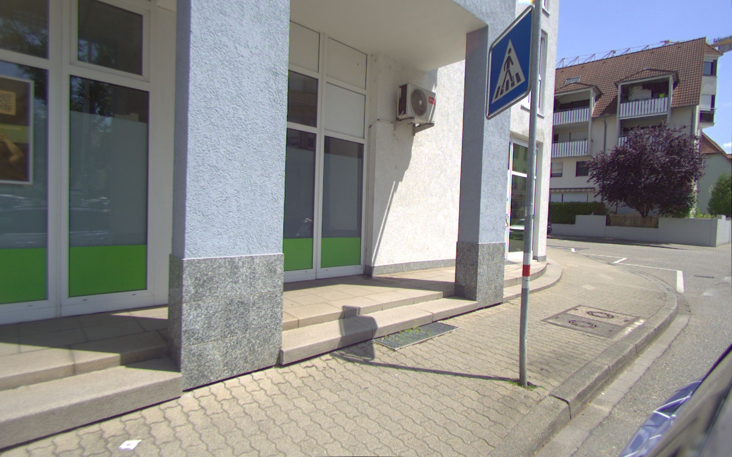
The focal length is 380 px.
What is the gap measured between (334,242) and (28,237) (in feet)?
12.2

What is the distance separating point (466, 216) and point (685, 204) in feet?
84.1

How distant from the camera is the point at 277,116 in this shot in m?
3.16

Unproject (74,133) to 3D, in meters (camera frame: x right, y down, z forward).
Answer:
(-2.66, -0.81, 3.52)

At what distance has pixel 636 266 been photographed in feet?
39.7

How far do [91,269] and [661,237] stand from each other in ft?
103

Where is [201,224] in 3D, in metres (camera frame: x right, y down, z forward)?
(-1.18, 0.00, 2.78)

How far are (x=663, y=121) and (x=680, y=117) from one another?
3471 mm

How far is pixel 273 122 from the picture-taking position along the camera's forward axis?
10.3 feet

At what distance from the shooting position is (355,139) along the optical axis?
20.5 ft

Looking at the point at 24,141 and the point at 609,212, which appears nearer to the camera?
the point at 24,141

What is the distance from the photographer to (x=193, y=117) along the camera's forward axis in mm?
2708

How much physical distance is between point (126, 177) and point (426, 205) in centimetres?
506

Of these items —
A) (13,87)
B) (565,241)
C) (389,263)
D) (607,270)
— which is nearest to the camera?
(13,87)

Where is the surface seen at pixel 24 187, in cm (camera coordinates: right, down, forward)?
(-294, -31, 330)

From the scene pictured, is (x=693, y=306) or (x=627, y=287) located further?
(x=627, y=287)

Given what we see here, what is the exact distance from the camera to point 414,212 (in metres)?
7.13

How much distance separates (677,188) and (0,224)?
30.9m

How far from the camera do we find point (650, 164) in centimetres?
2529

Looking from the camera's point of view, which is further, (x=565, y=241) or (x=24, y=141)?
(x=565, y=241)

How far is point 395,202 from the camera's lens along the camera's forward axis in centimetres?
677

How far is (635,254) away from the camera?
15.9 m

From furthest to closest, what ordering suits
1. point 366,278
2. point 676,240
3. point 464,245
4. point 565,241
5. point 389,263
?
point 676,240 → point 565,241 → point 389,263 → point 366,278 → point 464,245
